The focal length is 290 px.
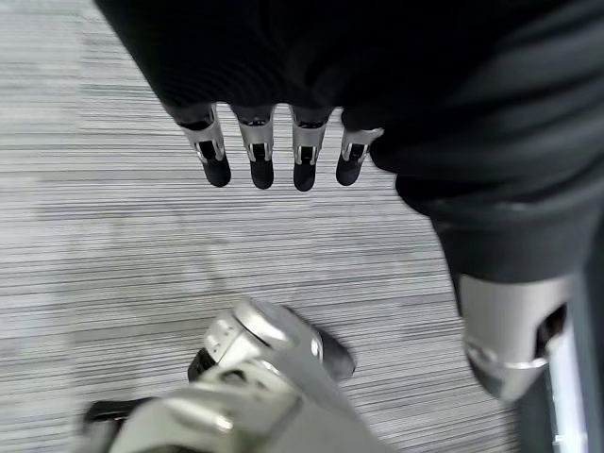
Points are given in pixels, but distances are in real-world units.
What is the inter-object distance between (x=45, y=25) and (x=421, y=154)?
889mm

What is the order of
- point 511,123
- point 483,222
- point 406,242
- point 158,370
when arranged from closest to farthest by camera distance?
point 511,123, point 483,222, point 158,370, point 406,242

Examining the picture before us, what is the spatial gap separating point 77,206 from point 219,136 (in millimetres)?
569

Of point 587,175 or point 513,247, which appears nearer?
point 587,175

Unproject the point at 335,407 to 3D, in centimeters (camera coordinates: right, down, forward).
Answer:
(2.0, 12.4, 22.3)

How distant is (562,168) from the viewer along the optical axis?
80mm

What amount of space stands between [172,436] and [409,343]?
2.098 feet

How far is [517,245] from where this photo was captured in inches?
4.08

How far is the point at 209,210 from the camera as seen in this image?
63.7 centimetres

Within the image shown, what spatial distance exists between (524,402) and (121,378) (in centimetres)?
83.8

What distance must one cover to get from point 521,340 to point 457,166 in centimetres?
9.7

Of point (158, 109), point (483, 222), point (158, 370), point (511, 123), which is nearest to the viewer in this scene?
point (511, 123)

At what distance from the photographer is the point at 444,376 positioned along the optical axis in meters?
0.722

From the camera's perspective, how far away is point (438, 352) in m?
0.726

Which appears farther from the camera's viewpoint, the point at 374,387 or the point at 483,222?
the point at 374,387

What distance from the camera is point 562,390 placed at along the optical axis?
0.626m

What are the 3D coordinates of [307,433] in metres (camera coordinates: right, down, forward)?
(-0.001, 0.115, 0.178)

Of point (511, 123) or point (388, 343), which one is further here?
point (388, 343)

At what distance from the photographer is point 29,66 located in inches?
23.08

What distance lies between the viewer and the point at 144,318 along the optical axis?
0.583m

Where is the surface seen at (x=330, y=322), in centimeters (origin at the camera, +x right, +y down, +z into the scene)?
(5.1, 18.1, 67.1)

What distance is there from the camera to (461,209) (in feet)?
0.320

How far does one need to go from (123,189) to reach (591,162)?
70.0 cm
